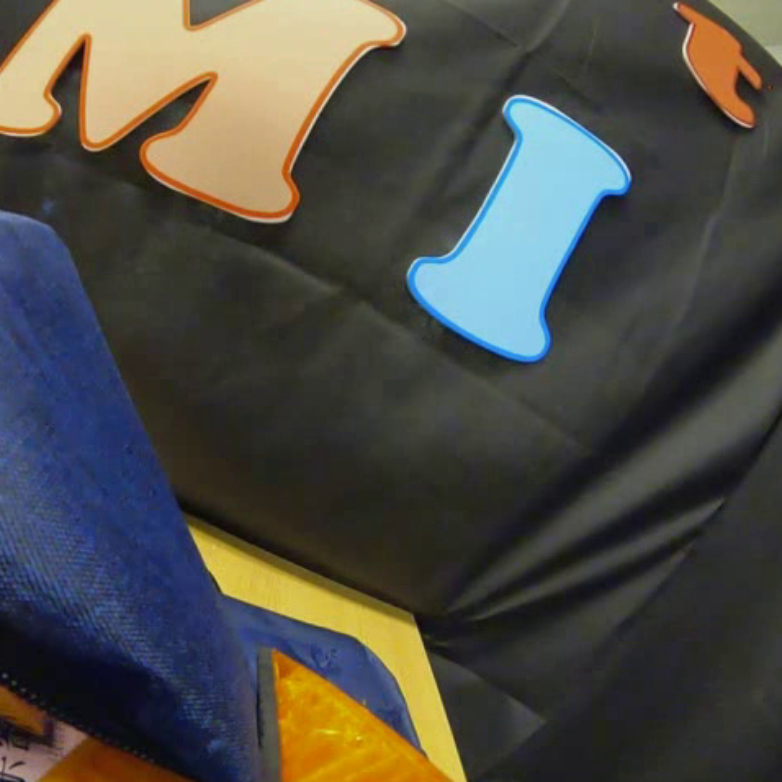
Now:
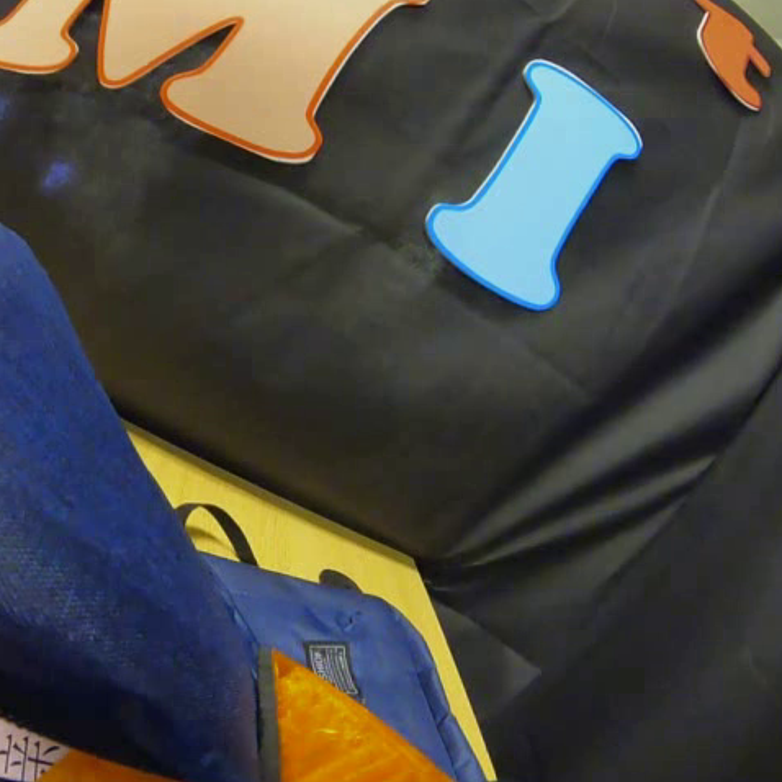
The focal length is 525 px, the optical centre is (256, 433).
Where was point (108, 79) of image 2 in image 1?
[90, 141]
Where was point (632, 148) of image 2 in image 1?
[620, 182]
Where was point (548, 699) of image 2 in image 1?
[553, 746]
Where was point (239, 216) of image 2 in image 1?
[221, 279]
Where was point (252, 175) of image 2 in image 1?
[232, 237]
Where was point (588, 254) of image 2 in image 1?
[578, 297]
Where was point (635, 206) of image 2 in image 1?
[627, 243]
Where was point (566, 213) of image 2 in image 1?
[554, 257]
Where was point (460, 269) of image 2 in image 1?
[444, 324]
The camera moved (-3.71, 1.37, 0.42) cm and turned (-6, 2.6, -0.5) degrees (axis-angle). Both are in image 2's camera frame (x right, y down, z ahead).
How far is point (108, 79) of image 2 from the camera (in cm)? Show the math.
Match in image 1: (90, 141)
Lens distortion: too large to triangulate
Estimated depth ≈ 37.1 cm
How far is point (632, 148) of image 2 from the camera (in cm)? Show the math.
Match in image 1: (620, 182)
Lens distortion: too large to triangulate
Estimated depth ≈ 40.2 cm
